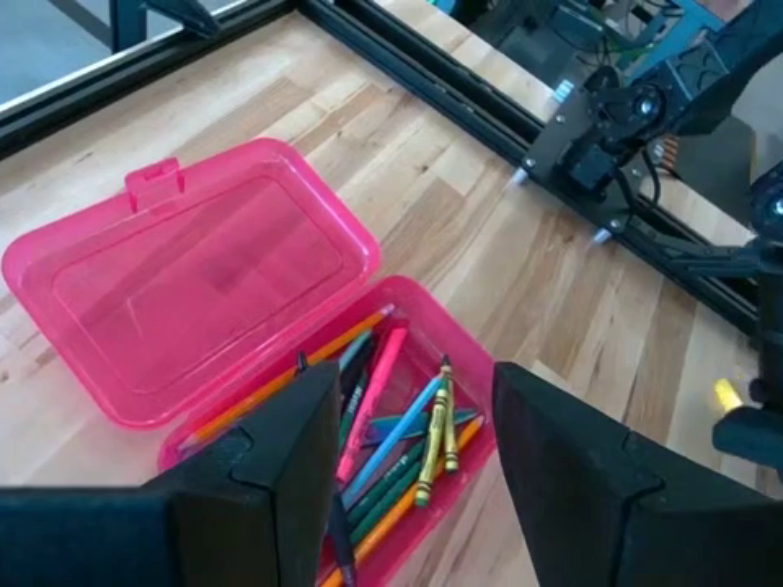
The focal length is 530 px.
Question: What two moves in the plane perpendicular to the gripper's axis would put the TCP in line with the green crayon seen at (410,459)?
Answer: Right: 1.2 centimeters, then down: 16.6 centimeters.

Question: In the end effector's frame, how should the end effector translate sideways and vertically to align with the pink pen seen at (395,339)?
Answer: Right: 0.4 centimeters, then down: 10.9 centimeters.

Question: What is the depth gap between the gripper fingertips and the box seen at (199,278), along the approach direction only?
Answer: ~26.5 centimeters.

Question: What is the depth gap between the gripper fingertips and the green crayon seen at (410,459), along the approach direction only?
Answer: ~19.9 centimeters.

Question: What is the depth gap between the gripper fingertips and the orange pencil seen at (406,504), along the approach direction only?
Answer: ~16.9 centimeters.

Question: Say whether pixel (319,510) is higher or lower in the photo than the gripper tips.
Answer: Lower.

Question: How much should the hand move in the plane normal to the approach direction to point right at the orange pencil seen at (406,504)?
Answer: Right: 0.9 centimeters, then down: 17.9 centimeters.

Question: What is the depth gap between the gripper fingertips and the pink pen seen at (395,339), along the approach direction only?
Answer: ~26.5 centimeters.

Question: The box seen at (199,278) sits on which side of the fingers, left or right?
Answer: Left.

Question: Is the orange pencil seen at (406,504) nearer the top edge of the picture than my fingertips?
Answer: No.

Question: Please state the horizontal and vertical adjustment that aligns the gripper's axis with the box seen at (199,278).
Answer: Left: 13.7 centimeters, then down: 6.1 centimeters.

